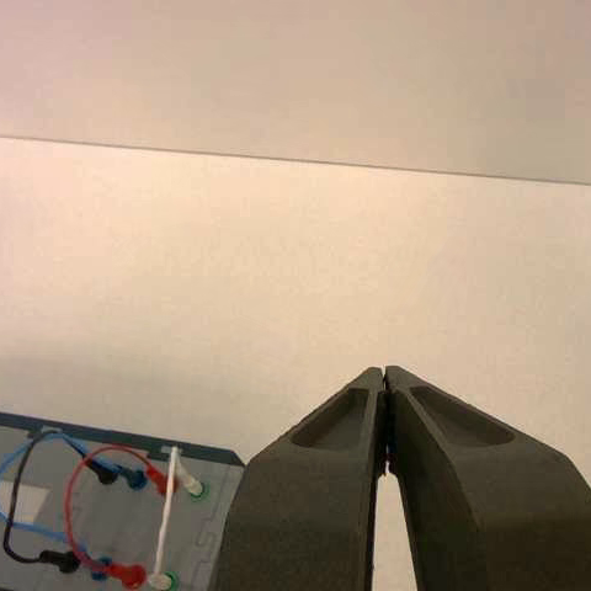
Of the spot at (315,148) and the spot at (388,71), the spot at (315,148) is lower.
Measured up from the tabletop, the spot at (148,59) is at 13 centimeters.
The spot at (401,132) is 5 centimeters above the tabletop.
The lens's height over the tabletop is 44 centimeters.
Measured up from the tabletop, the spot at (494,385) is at 0 centimeters.
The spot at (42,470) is 9 centimeters above the tabletop.
